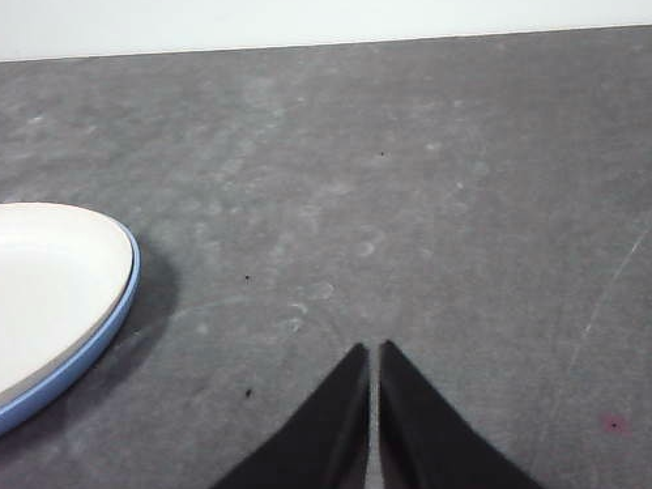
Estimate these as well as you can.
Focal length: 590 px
Based on this photo, what's the distance between the white plate at (15, 296) and the spot at pixel (99, 28)? Use a full sentence.
=> The Euclidean distance from the white plate at (15, 296) to the spot at pixel (99, 28) measures 53.0 cm.
How far apart, point to point, are the spot at pixel (388, 88) and the spot at pixel (272, 285)? Use a full sentence.
=> The spot at pixel (388, 88) and the spot at pixel (272, 285) are 30.7 cm apart.
Estimate the camera's range to the spot at pixel (388, 88). Use a full sentence.
=> The spot at pixel (388, 88) appears at a camera distance of 57.5 cm.
Relative to the camera, is the spot at pixel (99, 28) nearer than the white plate at (15, 296)?
=> no
Which one is farther, camera-wise: the spot at pixel (472, 328) or the spot at pixel (514, 247)? Use a full sentence.
=> For the spot at pixel (472, 328) versus the spot at pixel (514, 247), the deeper object is the spot at pixel (514, 247).
Say the depth of the spot at pixel (272, 285). Use a full sentence.
=> The distance between the lens and the spot at pixel (272, 285) is 34.3 cm.
How distant is the spot at pixel (472, 328) from the spot at pixel (450, 262)? Use a full sentence.
=> As the crow flies, the spot at pixel (450, 262) to the spot at pixel (472, 328) is 5.6 cm.
Say how far the spot at pixel (514, 247) is from the spot at pixel (494, 131). Use a full sentence.
=> Taking depth into account, the spot at pixel (514, 247) and the spot at pixel (494, 131) are 16.1 cm apart.
